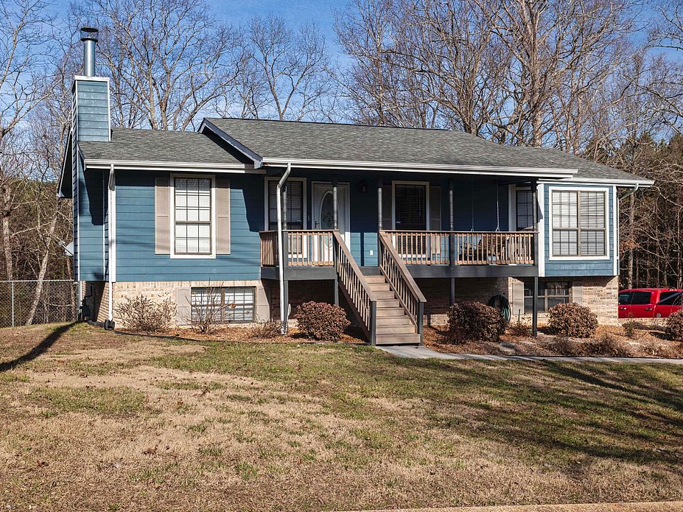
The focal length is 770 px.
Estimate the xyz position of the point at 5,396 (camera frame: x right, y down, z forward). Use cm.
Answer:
(-425, 178, 972)

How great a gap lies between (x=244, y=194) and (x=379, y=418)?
410 inches

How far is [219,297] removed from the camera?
1853 cm

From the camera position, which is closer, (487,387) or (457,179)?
(487,387)

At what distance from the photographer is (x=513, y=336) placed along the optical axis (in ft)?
61.2

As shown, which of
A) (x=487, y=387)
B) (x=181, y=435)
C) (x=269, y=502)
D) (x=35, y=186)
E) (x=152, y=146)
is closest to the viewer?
(x=269, y=502)

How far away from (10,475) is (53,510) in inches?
41.6

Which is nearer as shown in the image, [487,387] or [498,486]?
[498,486]

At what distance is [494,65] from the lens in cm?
3228

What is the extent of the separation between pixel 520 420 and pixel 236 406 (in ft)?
11.5

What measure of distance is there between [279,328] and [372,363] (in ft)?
14.1

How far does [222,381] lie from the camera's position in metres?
11.3

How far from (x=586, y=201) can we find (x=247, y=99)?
23506mm

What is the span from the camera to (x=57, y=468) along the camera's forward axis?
6.84m

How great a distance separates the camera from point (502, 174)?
1889 cm

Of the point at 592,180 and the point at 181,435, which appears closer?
the point at 181,435

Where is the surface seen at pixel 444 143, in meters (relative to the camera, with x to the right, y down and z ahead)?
(2.86, -3.13, 21.43)

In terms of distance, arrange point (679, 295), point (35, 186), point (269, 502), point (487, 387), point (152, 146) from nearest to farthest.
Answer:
1. point (269, 502)
2. point (487, 387)
3. point (152, 146)
4. point (679, 295)
5. point (35, 186)

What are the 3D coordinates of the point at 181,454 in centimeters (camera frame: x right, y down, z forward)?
(-155, 193, 744)

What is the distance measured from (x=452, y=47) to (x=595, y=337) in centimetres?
1704

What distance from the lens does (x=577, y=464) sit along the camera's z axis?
7493mm

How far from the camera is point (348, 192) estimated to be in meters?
19.5

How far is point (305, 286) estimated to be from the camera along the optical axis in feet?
63.0
